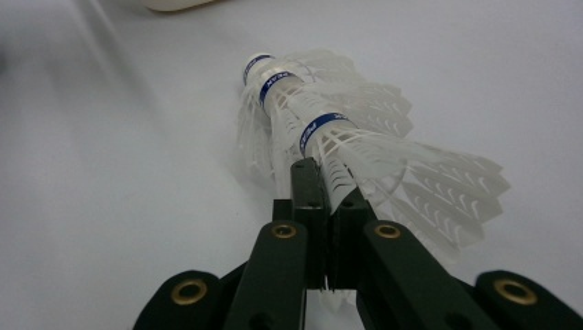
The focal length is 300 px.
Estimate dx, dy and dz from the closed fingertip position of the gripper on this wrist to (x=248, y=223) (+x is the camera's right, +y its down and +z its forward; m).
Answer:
(-0.028, 0.018, 0.025)

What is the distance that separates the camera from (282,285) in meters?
0.053

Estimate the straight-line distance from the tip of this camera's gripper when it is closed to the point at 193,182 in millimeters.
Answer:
70

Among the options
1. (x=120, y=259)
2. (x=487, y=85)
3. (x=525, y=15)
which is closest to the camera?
(x=120, y=259)

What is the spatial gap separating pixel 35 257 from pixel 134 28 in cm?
19.1

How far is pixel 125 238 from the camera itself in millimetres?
132

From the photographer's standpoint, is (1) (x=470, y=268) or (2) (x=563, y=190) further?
(2) (x=563, y=190)

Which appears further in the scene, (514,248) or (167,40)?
(167,40)

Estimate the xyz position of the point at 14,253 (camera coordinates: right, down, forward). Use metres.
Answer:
(-0.118, 0.038, 0.127)

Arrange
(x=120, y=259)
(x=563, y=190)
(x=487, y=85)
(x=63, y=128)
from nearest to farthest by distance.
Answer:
(x=120, y=259) < (x=563, y=190) < (x=63, y=128) < (x=487, y=85)

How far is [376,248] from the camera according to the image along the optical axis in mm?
62

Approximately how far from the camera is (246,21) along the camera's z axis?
24.8 cm

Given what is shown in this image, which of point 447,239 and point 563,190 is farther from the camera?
point 563,190

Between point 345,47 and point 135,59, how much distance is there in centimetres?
15.5

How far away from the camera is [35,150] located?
0.163 meters

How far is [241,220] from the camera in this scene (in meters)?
0.138

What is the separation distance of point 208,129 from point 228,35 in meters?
0.104

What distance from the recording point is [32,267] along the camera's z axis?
0.124 meters

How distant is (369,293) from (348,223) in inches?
0.64

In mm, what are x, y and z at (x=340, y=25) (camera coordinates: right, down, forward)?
(41, -116, 245)

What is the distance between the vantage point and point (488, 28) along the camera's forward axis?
24.3 cm

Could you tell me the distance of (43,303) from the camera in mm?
115

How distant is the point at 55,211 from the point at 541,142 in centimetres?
25.7

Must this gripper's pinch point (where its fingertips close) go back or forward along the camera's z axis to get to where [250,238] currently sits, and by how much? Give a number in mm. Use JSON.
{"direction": "forward", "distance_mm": 20}

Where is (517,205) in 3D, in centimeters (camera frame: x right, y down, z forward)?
(11.0, 1.9, 14.3)

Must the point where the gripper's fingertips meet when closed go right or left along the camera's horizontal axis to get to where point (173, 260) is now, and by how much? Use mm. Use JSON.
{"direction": "left", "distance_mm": 58}

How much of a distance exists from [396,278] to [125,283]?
11.2 cm
